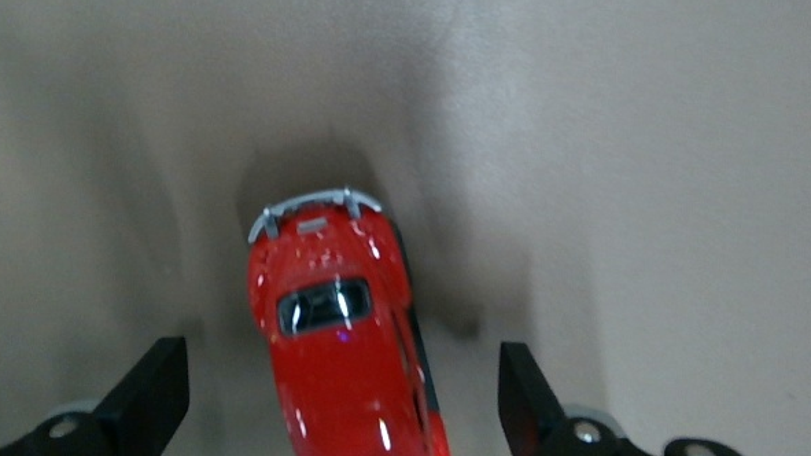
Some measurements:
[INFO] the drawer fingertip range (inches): No drawer in this image
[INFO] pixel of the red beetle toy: (347, 359)
